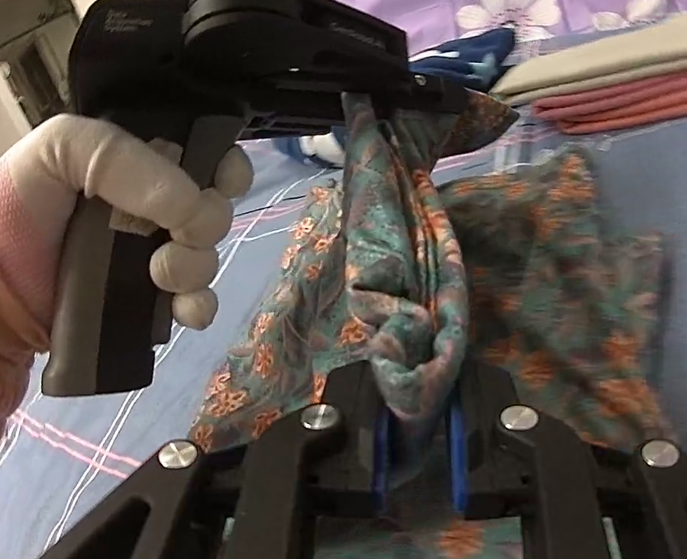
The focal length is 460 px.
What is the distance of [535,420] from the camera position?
7.7 cm

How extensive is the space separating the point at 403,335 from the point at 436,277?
0.02m

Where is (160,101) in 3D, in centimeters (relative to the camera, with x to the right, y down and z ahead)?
(-6.2, -5.6, 13.6)

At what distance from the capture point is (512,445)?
0.245 ft

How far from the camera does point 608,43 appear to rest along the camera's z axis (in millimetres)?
297

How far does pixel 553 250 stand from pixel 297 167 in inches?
19.32

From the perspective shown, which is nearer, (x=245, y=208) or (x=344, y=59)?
(x=344, y=59)

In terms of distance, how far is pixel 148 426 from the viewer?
0.30 meters

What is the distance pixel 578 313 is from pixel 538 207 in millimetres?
87

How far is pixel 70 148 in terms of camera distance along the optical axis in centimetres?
11.6

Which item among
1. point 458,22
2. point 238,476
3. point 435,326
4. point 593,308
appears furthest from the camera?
point 458,22

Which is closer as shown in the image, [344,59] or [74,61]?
[74,61]

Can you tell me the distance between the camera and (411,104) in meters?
0.19

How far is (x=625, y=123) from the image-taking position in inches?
11.20

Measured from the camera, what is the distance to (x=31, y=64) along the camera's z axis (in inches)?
118.48

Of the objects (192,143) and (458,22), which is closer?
(192,143)

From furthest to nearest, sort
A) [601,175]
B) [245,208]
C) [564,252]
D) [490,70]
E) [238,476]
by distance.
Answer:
[245,208] > [490,70] > [601,175] > [564,252] > [238,476]

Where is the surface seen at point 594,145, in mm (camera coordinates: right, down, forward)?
(184, -96, 294)

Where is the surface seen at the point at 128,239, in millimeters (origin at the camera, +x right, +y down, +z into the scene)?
(-68, -10, 134)

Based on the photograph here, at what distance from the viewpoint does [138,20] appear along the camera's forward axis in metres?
0.11

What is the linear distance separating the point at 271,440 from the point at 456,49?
508mm

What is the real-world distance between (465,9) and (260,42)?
36.65 inches
